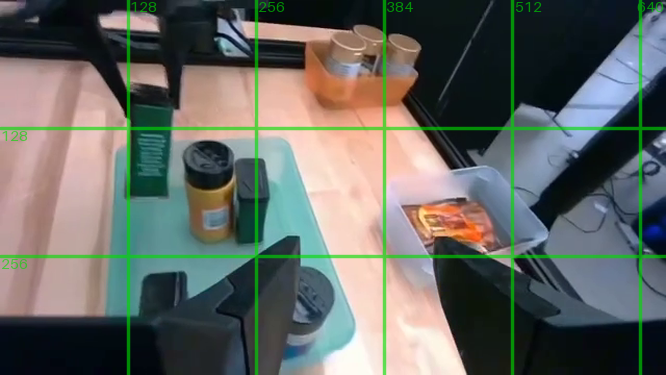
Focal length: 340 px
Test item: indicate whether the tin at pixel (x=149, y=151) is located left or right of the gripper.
left

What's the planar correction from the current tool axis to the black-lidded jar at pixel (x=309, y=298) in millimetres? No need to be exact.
29 left; 100 down

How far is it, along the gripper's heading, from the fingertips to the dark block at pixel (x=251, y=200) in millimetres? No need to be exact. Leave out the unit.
203

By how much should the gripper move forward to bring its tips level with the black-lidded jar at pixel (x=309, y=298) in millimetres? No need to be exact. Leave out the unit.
100

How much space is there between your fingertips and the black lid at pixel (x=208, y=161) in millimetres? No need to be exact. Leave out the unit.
234

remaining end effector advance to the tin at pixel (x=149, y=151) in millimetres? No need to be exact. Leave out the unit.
150

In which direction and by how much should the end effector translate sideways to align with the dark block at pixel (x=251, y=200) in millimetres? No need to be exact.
92 left

